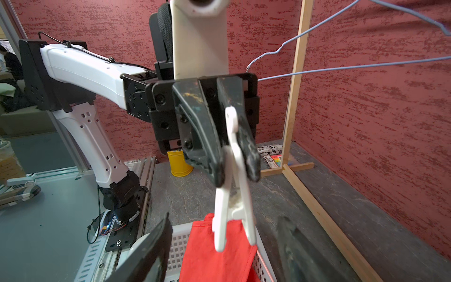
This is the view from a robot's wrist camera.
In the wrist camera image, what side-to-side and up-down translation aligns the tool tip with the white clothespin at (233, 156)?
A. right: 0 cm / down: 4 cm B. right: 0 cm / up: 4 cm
B. right: 0 cm / up: 4 cm

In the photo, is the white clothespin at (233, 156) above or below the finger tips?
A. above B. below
A. above

